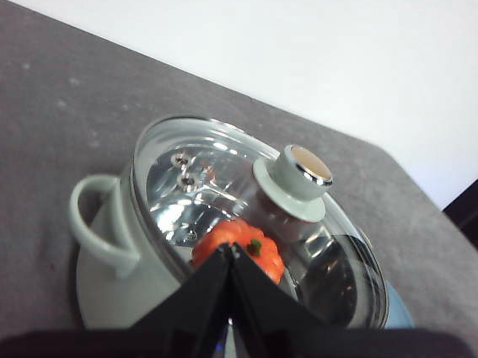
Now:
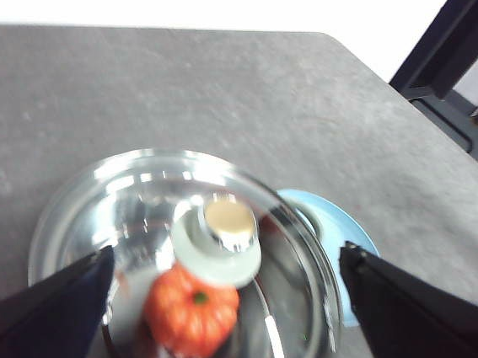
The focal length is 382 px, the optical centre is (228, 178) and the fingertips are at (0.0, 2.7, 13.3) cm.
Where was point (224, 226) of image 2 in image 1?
[306, 165]
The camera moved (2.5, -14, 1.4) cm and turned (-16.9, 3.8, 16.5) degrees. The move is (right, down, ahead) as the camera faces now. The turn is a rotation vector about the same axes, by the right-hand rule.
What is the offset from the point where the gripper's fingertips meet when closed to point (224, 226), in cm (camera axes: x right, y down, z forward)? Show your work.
Same point in image 1: (306, 165)
Lens distortion: small
With the camera's turn undone = (306, 165) rotated by (16.9, -3.8, -16.5) degrees = (260, 30)
Parallax in y = 30 - 226 = -196 px
Pixels from centre = 30 - 178 = -148 px
Depth = (focal length * move down - pixels from centre * move ahead) / parallax = (382 * (-14) - (-148) * 1.4) / (-196) = (-5348 - (-207.2)) / (-196) = -5140.8 / (-196) = 26.2 cm
Right of the camera = (x - centre x) * depth / focal length = (224 - 228) * 26.2 / 382 = -0.3 cm
Down from the camera = (y - centre y) * depth / focal length = (226 - 178) * 26.2 / 382 = 3.3 cm
From the fingertips = (right, down, depth) - fingertips = (-0.3, 3.3, 26.2) - (0.0, 2.7, 13.3) = (-0.3, 0.6, 12.9) cm
Between the fingers? no
